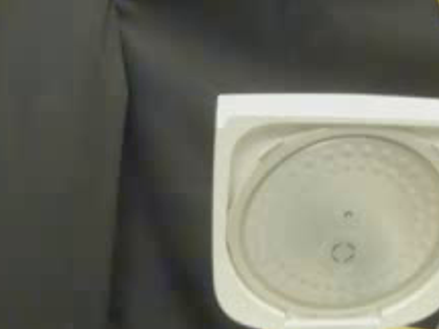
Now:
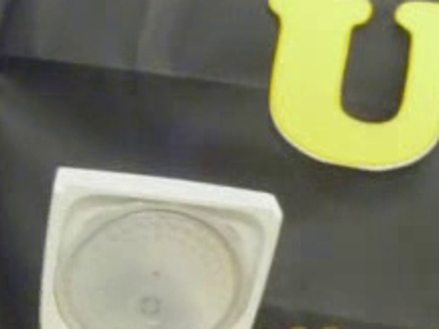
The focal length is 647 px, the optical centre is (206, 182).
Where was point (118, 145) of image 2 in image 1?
[280, 59]
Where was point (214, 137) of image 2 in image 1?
[386, 38]
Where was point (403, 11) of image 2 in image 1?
out of view
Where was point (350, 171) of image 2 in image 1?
out of view
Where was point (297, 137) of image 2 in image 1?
out of view
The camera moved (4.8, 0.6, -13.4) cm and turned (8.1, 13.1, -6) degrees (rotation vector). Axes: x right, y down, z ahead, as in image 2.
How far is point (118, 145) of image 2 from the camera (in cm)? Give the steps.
In image 1: (280, 59)
Lens distortion: too large to triangulate
Estimated depth ≈ 119.1 cm
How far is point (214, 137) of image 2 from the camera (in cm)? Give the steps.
In image 1: (386, 38)
Lens distortion: too large to triangulate
Estimated depth ≈ 114.2 cm
